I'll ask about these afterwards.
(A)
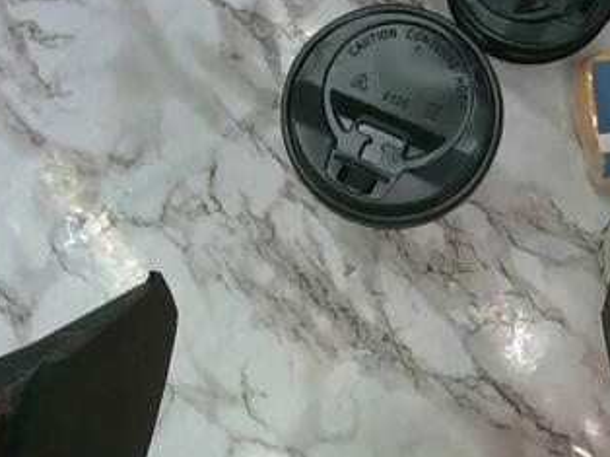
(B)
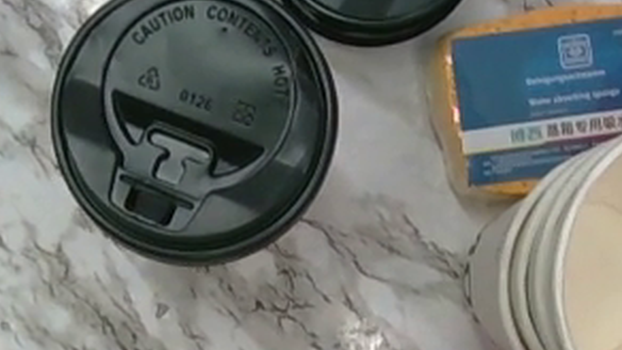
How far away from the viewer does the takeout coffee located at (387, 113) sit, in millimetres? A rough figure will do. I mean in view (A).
approximately 301 millimetres
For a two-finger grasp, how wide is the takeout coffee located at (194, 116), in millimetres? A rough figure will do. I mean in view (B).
approximately 89 millimetres
